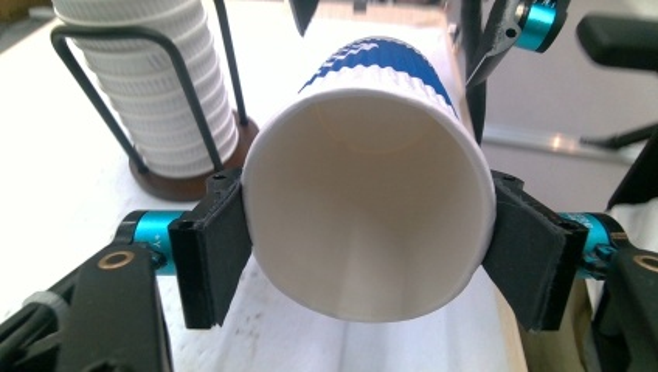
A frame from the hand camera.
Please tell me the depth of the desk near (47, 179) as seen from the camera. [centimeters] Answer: It's roughly 27.5 centimeters from the lens.
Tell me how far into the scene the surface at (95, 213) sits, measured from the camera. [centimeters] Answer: Somewhere near 25.3 centimeters.
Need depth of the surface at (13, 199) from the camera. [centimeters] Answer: Roughly 26.2 centimeters from the viewpoint.
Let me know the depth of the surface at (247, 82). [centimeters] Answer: The depth is 36.5 centimeters.
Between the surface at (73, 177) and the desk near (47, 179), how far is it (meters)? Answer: Looks like 0.021 meters.
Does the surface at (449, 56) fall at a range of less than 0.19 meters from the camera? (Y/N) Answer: N.
